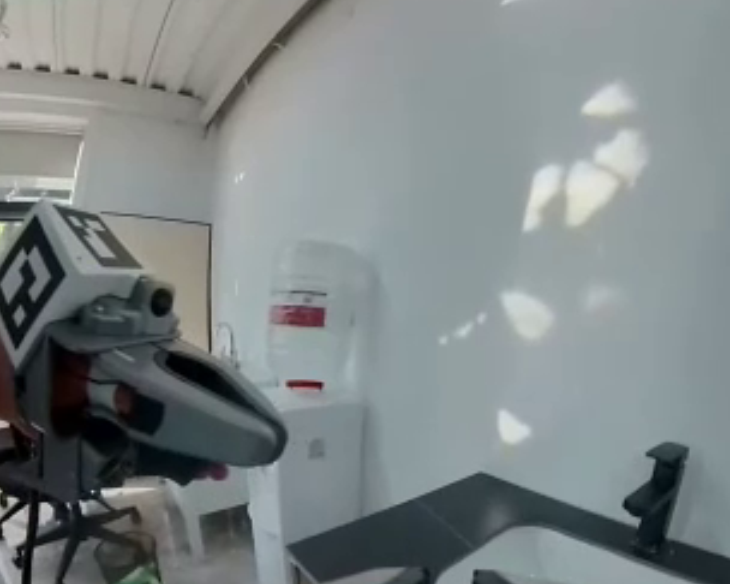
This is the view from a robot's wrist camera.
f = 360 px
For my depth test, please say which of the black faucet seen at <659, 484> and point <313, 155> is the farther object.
point <313, 155>

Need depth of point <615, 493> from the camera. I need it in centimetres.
47.1

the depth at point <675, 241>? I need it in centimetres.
47.2

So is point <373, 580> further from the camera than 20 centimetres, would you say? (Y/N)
N

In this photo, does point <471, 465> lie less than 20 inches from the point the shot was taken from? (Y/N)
N

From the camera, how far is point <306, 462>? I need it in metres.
0.950

